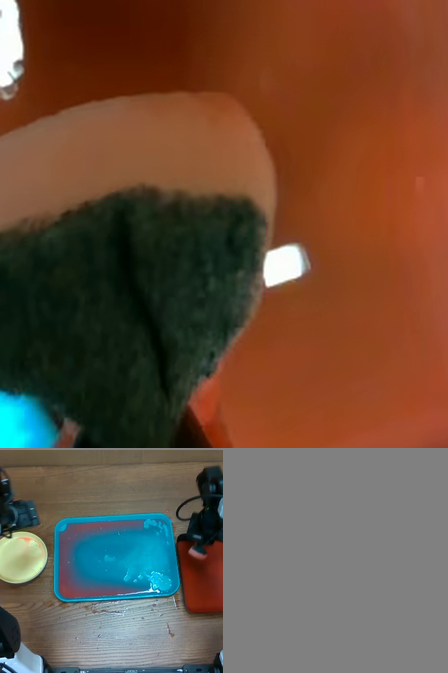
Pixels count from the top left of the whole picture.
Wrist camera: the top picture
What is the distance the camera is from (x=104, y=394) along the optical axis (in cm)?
7.3

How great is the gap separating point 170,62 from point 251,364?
0.394ft

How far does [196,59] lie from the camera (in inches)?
7.27

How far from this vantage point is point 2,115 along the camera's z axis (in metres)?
0.18

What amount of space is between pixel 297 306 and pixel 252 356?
0.03 metres

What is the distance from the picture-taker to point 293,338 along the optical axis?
237 mm

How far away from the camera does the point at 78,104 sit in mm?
183

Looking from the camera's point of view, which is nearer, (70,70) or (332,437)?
(70,70)

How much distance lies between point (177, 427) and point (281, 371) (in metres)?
0.17

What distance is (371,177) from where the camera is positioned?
0.697 feet

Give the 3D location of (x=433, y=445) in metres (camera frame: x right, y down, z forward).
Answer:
(0.087, 0.094, 0.275)

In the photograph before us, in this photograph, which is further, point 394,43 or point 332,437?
point 332,437

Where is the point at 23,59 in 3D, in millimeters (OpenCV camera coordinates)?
(-60, -49, 175)

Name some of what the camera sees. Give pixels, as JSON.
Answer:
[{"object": "sponge", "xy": [80, 274]}]

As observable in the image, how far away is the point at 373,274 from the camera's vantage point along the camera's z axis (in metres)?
0.23

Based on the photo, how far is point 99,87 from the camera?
0.18 m
